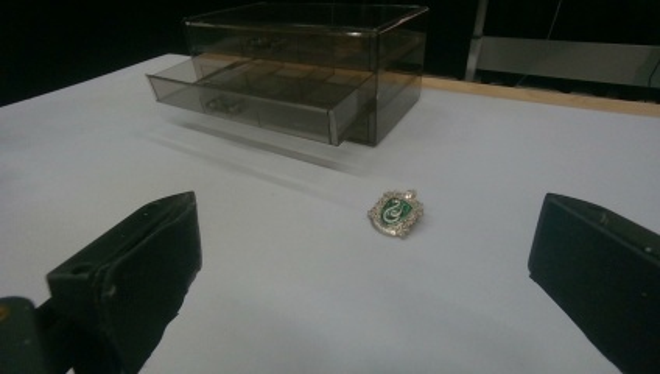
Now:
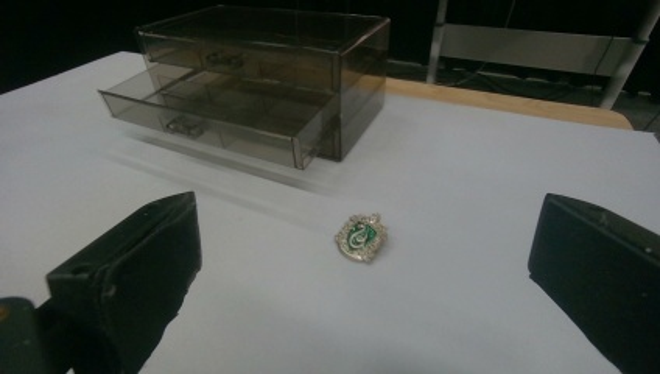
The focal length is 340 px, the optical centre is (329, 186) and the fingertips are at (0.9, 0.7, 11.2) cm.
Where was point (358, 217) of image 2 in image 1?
[392, 193]
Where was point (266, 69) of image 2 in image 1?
[305, 53]
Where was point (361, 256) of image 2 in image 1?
[396, 230]
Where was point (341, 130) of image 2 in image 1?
[377, 112]
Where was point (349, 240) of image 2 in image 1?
[383, 215]
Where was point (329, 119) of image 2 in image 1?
[364, 102]
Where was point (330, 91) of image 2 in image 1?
[367, 71]
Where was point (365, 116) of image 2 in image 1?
[401, 104]
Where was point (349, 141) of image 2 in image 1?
[384, 127]
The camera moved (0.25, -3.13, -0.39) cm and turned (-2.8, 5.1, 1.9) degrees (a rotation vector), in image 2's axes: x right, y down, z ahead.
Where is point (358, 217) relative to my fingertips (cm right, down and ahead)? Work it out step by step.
In image 1: (392, 193)
Lens distortion: small
With the camera's turn undone = (392, 193) rotated by (2.8, -5.1, -1.9) degrees = (361, 175)
Shift in y = 175 − 217 = -42 px
Pixels from centre = 175 − 186 = -11 px
Depth = (focal length × move down − pixels from centre × move ahead) / shift = (340 × (-3.13) − (-11) × (-0.39)) / (-42) = (-1064.2 − 4.29) / (-42) = -1068.49 / (-42) = 25.4 cm
Right of the camera = (x − centre x) × depth / focal length = (358 − 329) × 25.4 / 340 = 2.2 cm
Down from the camera = (y − centre y) × depth / focal length = (217 − 186) × 25.4 / 340 = 2.3 cm
From the fingertips = (right, down, depth) − fingertips = (2.2, 2.3, 25.4) − (0.9, 0.7, 11.2) = (1.3, 1.6, 14.2) cm
Between the fingers? no
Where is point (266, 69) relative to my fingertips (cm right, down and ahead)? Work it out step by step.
In image 1: (305, 53)
Lens distortion: small
With the camera's turn undone = (305, 53) rotated by (2.8, -5.1, -1.9) degrees = (269, 33)
Shift in y = 33 − 69 = -36 px
Pixels from centre = 33 − 186 = -153 px
Depth = (focal length × move down − pixels from centre × move ahead) / shift = (340 × (-3.13) − (-153) × (-0.39)) / (-36) = (-1064.2 − 59.67) / (-36) = -1123.87 / (-36) = 31.2 cm
Right of the camera = (x − centre x) × depth / focal length = (266 − 329) × 31.2 / 340 = -5.8 cm
Down from the camera = (y − centre y) × depth / focal length = (69 − 186) × 31.2 / 340 = -10.7 cm
From the fingertips = (right, down, depth) − fingertips = (-5.8, -10.7, 31.2) − (0.9, 0.7, 11.2) = (-6.7, -11.4, 20.0) cm
Between the fingers? no
